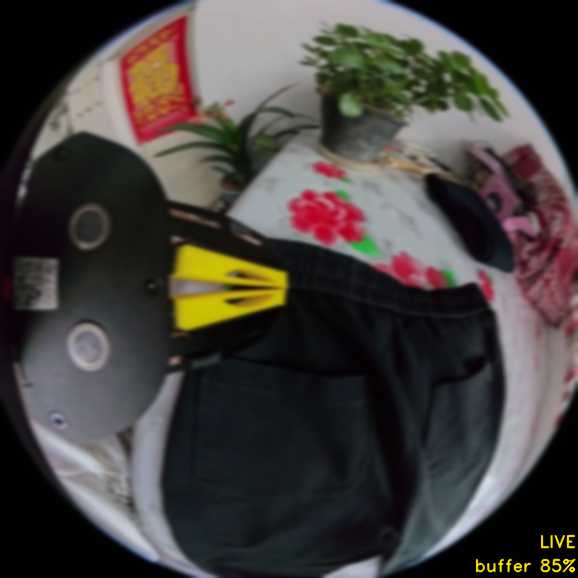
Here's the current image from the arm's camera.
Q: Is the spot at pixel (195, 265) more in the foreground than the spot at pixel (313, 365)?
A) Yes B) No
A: A
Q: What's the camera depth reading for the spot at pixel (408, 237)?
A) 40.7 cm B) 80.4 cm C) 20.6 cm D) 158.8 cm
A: C
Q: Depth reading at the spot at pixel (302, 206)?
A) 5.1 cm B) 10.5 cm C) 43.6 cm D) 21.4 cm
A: D
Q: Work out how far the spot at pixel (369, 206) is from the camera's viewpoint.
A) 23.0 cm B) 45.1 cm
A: A
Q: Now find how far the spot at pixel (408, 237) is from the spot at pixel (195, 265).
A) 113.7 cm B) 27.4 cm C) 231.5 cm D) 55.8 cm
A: B
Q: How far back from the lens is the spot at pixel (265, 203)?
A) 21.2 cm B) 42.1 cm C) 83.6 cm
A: A
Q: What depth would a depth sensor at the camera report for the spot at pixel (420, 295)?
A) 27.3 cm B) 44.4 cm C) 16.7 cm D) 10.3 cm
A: C
